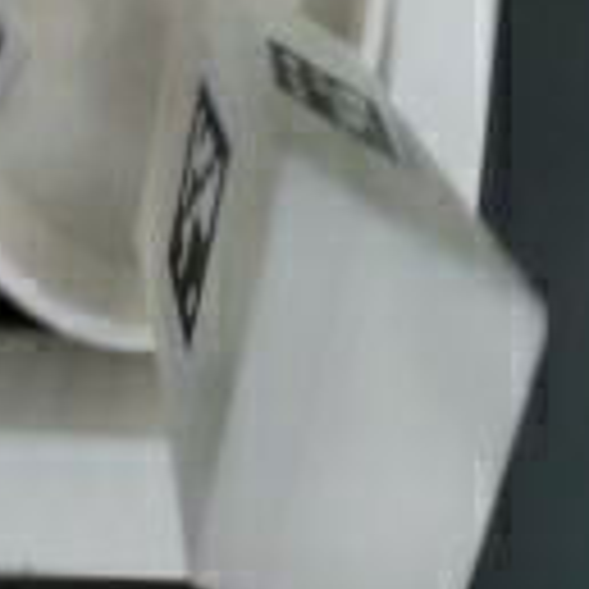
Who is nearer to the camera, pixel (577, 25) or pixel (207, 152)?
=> pixel (207, 152)
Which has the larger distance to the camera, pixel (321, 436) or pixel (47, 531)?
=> pixel (47, 531)
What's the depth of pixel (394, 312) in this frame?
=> around 3.5 inches
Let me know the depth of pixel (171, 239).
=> around 5.0 inches
